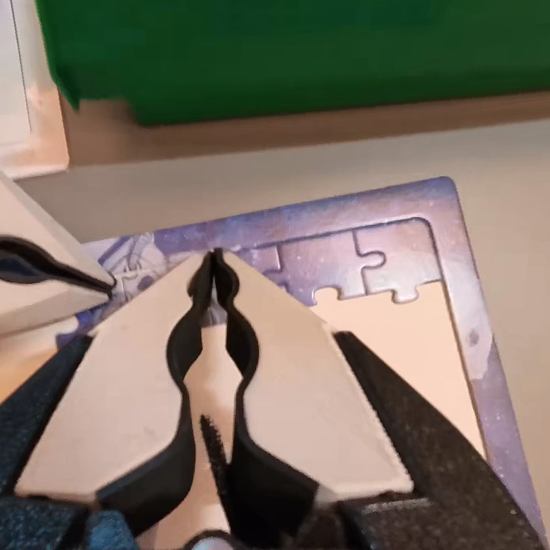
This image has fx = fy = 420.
Input: The point at x=519, y=189 from the point at x=181, y=5, distance? Give it in inches. No need to be exact.
Output: 6 inches
Input: I need the depth offset of the point at x=535, y=301 relative to the point at x=319, y=454, please. Give it in inches. No need to be exact.
Output: 5 inches
Input: How do the point at x=181, y=5 and the point at x=442, y=209 compare, which is closer to the camera?
Output: the point at x=181, y=5
Input: how far away is the point at x=380, y=433 from the camera in this shot
Give it in inches. No need to be exact.
Output: 3 inches
Input: Give me the depth of the point at x=519, y=189. Give it in inches. No need to be exact.
Output: 8 inches
Input: How far into the scene is the point at x=495, y=492, counting from the camera? Give it in inches. No need to be exact.
Output: 3 inches
Input: How far is the point at x=535, y=301 located from the point at x=380, y=433? Give it in inches. No need to be exact.
Output: 6 inches
